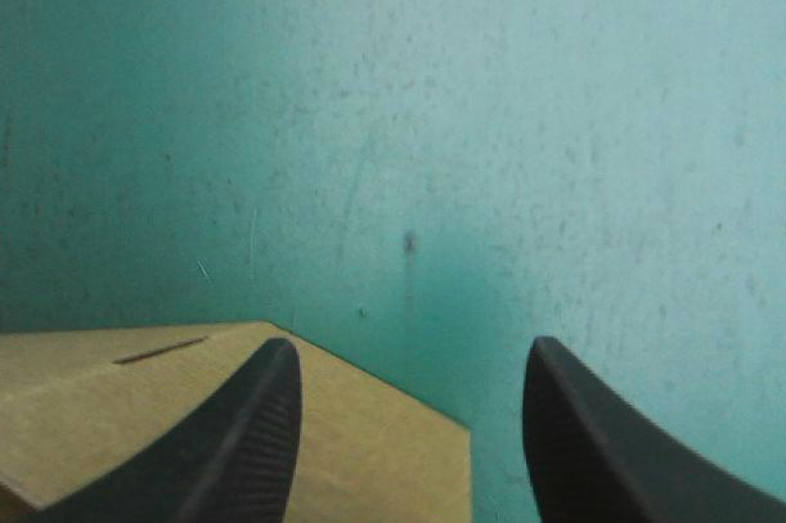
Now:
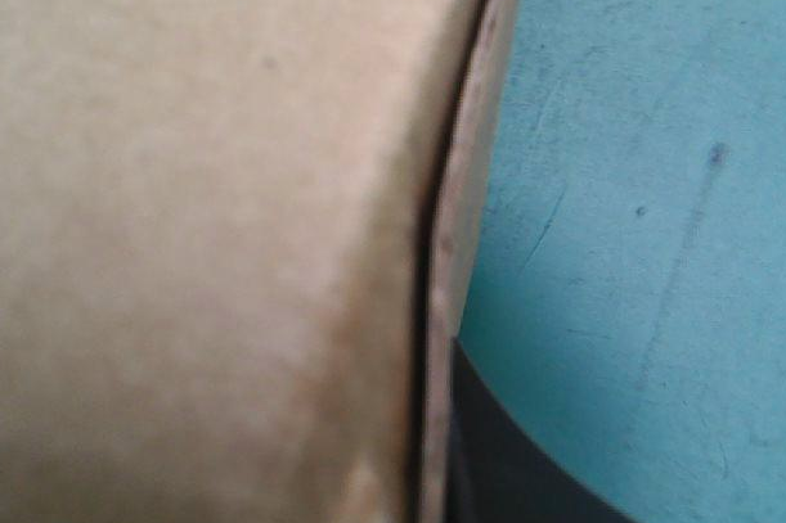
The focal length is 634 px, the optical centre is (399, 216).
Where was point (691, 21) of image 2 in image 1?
[352, 125]
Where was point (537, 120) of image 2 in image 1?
[248, 254]
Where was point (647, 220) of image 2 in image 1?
[370, 319]
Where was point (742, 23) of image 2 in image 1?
[395, 117]
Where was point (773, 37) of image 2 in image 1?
[423, 124]
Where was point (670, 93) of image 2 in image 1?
[355, 197]
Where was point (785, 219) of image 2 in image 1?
[476, 283]
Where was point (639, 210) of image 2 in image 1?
[361, 310]
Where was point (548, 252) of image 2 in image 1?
hidden
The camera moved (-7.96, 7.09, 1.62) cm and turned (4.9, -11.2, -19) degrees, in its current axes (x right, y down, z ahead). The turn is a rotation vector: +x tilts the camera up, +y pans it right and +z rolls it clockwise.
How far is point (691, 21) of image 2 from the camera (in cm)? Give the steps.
Match in image 1: (352, 125)
Lens distortion: small
Corrected for the turn = (352, 125) rotated by (-4.9, 11.2, 19) degrees = (497, 189)
Shift in x = 497 - 691 = -194 px
Pixels from centre = 497 - 399 = 98 px
Depth = (focal length * move right - pixels from centre * move ahead) / shift = (634 * (-7.96) - 98 * 1.62) / (-194) = (-5046.64 - 158.76) / (-194) = -5205.4 / (-194) = 26.8 cm
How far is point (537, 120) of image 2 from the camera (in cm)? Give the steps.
Match in image 1: (248, 254)
Lens distortion: small
Corrected for the turn = (248, 254) rotated by (-4.9, 11.2, 19) degrees = (359, 276)
Shift in x = 359 - 537 = -178 px
Pixels from centre = 359 - 399 = -40 px
Depth = (focal length * move right - pixels from centre * move ahead) / shift = (634 * (-7.96) - (-40) * 1.62) / (-178) = (-5046.64 - (-64.8)) / (-178) = -4981.84 / (-178) = 28.0 cm
